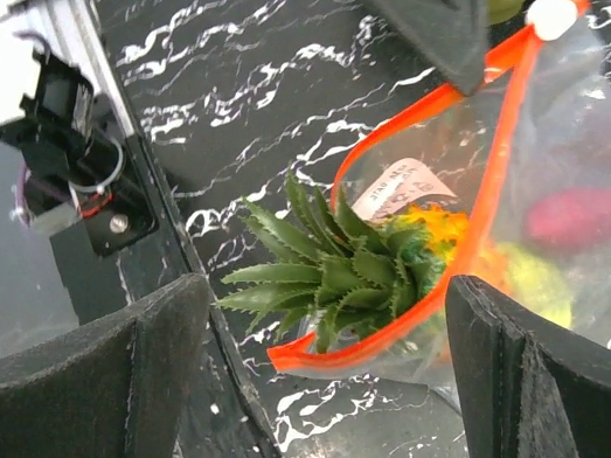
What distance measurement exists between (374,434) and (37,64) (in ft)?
1.35

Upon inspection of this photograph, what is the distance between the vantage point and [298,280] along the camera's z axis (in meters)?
0.24

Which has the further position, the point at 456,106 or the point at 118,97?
the point at 118,97

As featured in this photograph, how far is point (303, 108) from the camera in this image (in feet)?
1.78

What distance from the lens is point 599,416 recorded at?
6.0 centimetres

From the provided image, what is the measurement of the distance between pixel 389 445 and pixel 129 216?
33.9 centimetres

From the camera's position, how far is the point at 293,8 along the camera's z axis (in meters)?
0.60

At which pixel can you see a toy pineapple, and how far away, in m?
[348, 259], 0.231 m

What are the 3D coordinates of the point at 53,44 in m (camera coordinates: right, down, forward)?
(-0.319, -0.234, 0.669)

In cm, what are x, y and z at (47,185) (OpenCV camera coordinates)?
(-27.7, -4.8, 57.3)

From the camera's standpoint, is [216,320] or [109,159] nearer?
[216,320]

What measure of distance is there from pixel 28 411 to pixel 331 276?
16.4cm

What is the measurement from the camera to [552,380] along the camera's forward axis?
75 millimetres

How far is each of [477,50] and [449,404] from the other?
0.982 ft

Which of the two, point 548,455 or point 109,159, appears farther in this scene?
point 109,159

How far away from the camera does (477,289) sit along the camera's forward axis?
126mm

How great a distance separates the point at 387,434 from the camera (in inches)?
16.17

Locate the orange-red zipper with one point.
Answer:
(494, 160)

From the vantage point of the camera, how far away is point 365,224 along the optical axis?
0.797 feet
